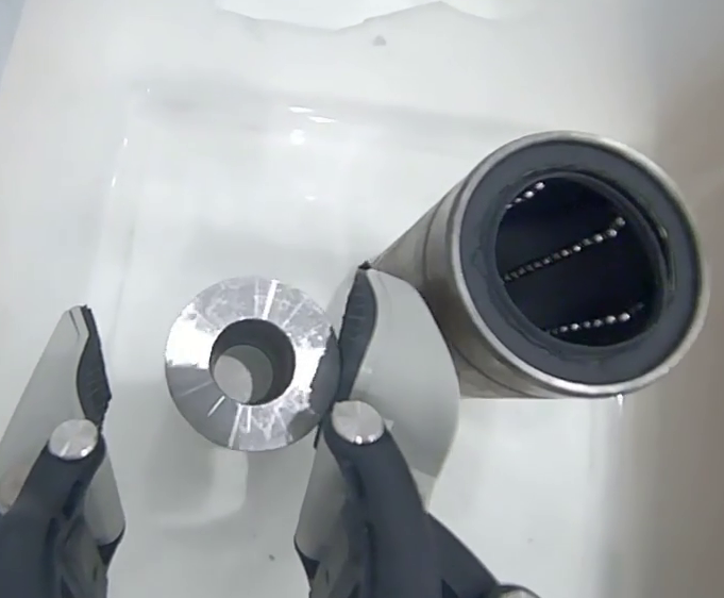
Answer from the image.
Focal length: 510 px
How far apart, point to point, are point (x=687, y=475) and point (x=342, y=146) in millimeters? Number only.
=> 139
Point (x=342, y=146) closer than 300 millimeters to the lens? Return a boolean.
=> True
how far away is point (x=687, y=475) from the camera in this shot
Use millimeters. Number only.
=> 157
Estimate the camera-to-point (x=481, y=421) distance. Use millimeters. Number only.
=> 168
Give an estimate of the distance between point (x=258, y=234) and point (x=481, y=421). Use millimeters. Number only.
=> 91
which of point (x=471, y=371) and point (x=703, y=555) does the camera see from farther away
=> point (x=703, y=555)
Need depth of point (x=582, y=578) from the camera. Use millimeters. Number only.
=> 168
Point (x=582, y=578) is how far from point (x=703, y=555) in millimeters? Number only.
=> 35
